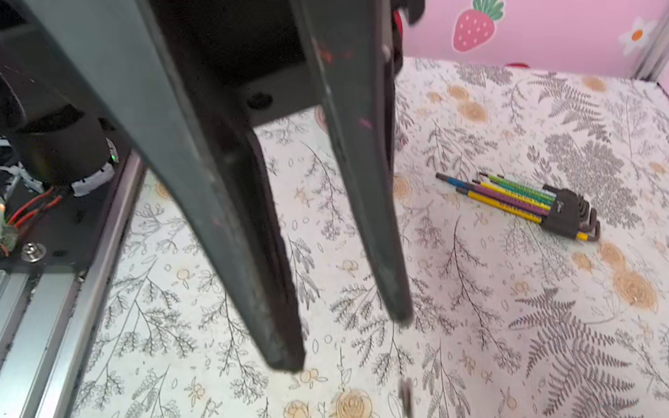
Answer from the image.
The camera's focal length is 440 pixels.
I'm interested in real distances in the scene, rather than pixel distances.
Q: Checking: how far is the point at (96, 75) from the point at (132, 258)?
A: 33.2 centimetres or so.
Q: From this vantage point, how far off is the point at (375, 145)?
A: I'd say 8.2 centimetres.
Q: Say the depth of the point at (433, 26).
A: Approximately 66.6 centimetres.
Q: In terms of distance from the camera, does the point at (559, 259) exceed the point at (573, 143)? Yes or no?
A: No
